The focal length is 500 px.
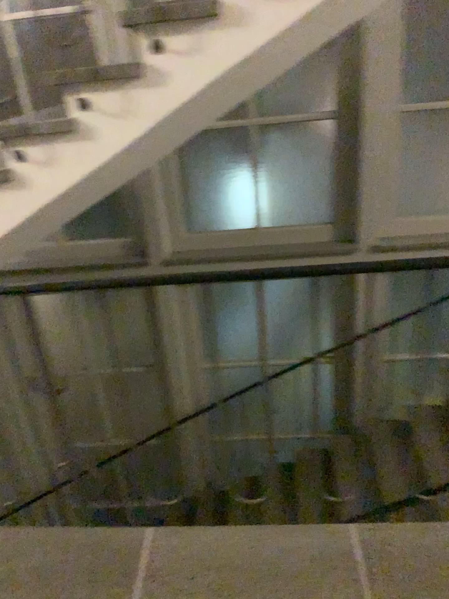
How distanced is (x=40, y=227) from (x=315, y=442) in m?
3.42

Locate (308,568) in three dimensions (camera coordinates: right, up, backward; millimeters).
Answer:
(260, -839, -1522)

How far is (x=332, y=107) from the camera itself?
12.0 feet

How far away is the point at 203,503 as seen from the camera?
4.55m

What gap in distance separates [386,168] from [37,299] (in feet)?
10.0

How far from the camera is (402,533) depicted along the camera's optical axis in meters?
1.60

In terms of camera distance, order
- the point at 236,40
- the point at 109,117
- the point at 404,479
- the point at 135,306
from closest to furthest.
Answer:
1. the point at 236,40
2. the point at 109,117
3. the point at 404,479
4. the point at 135,306

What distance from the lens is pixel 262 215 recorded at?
13.3 ft

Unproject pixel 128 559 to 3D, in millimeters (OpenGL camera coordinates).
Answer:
(-304, -853, -1602)

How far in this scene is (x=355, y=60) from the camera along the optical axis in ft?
11.6

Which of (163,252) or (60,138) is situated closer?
(60,138)

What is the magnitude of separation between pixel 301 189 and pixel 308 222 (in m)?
0.27

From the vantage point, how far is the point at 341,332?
4.40 meters

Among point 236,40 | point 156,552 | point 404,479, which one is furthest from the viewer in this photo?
point 404,479

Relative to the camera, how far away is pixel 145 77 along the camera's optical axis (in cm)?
183

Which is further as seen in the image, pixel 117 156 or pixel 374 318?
pixel 374 318

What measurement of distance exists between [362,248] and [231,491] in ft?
8.29

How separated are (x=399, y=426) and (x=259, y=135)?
2.63m

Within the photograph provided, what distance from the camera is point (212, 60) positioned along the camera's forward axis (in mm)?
1800

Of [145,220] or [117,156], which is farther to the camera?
[145,220]

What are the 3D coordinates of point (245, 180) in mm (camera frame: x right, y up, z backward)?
(175, 892, -3955)

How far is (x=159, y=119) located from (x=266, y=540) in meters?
1.54

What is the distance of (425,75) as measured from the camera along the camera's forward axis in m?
3.46
